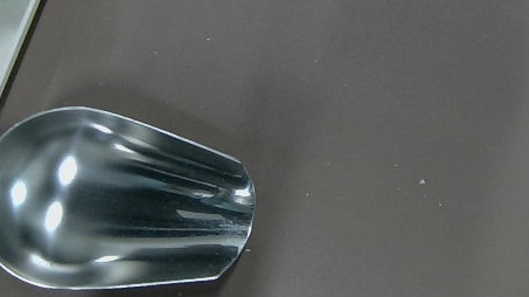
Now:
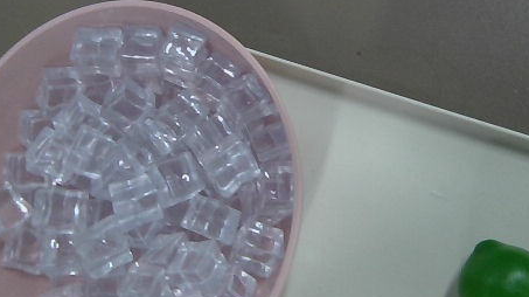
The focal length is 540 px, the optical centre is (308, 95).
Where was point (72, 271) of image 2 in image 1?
out of view
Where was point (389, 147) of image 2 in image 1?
out of view
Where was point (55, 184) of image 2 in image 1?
out of view
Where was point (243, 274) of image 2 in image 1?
out of view
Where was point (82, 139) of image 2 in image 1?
out of view
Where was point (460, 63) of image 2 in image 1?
out of view
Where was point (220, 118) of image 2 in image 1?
out of view
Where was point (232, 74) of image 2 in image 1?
out of view
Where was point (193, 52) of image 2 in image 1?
out of view
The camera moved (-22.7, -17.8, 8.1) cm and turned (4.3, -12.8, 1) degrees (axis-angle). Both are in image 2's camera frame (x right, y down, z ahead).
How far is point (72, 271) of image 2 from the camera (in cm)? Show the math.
In image 1: out of view, so can't triangulate
Depth: about 29.8 cm
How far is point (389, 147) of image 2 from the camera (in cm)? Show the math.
In image 1: out of view, so can't triangulate
Depth: about 33.7 cm
